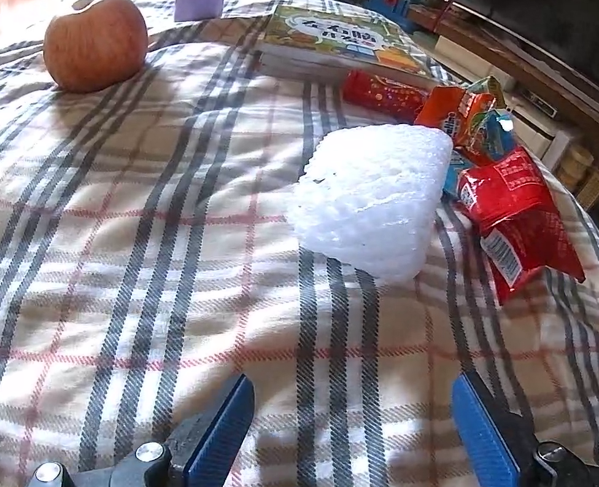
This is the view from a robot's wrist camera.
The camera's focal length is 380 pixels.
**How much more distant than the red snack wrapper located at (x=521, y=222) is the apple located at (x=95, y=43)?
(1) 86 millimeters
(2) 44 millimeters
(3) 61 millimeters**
3

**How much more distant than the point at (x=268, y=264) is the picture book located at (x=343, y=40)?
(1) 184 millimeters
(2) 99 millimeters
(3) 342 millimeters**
1

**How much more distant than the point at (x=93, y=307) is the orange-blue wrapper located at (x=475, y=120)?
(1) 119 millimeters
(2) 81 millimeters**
1

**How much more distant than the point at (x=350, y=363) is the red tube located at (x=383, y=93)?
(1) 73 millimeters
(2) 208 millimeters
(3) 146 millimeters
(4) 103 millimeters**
3

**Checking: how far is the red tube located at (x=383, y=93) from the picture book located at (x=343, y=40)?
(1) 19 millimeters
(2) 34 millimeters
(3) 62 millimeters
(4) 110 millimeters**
4

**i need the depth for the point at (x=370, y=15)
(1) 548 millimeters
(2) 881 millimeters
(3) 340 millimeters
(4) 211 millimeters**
1

